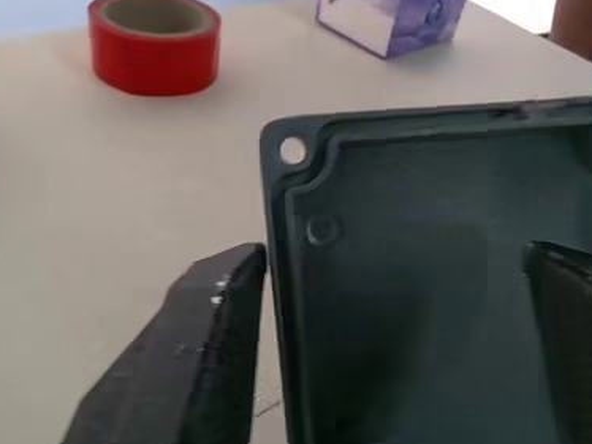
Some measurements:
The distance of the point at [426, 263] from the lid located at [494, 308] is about 14 mm.
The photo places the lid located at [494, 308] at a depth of 105 mm.
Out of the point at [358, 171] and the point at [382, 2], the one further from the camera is the point at [382, 2].
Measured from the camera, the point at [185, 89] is 473 mm away.
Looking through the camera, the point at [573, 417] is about 77 mm away.
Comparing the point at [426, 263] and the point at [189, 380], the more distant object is the point at [426, 263].
